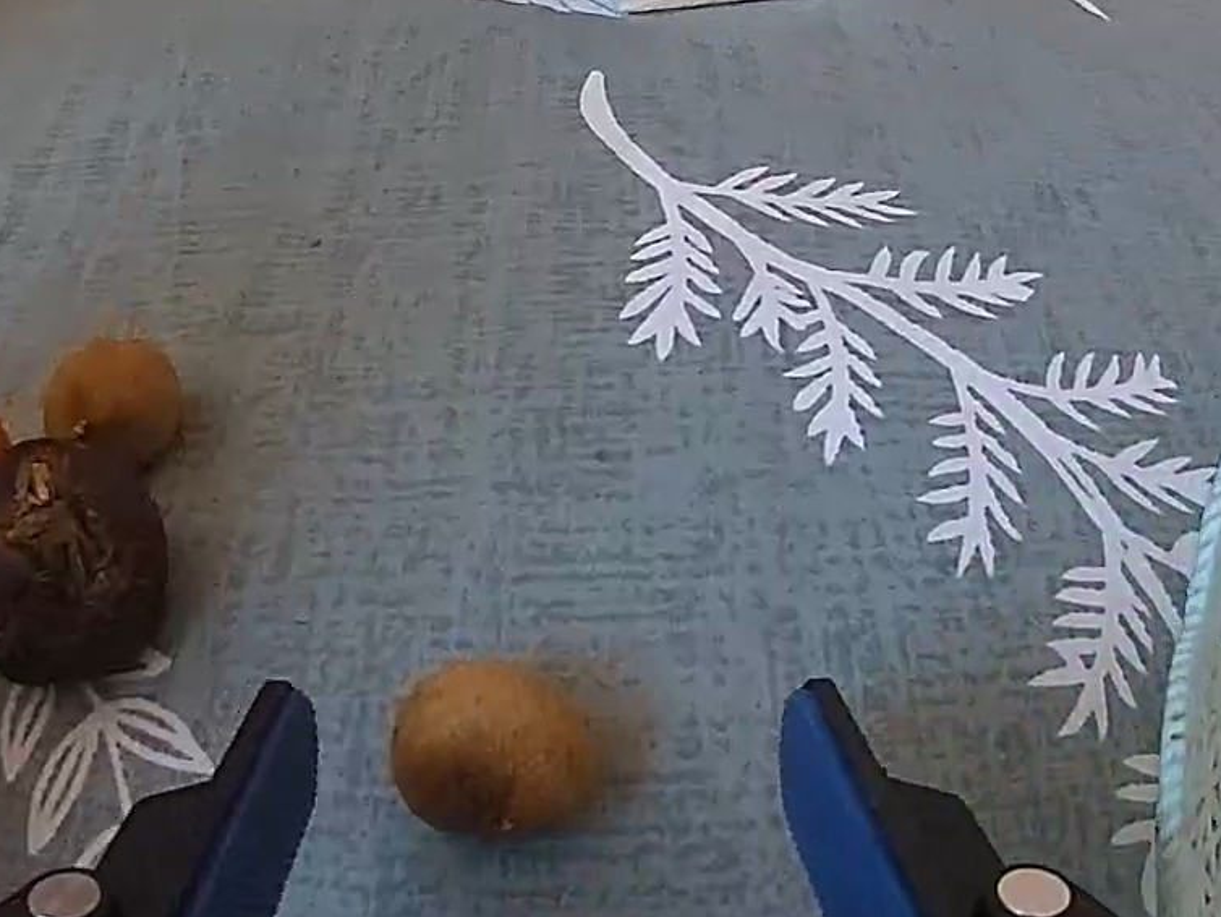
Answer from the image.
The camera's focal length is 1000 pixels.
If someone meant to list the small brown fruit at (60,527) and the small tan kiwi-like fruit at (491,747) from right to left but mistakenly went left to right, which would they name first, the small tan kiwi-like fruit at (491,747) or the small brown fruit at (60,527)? the small brown fruit
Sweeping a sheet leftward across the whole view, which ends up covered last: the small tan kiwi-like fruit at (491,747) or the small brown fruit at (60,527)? the small brown fruit
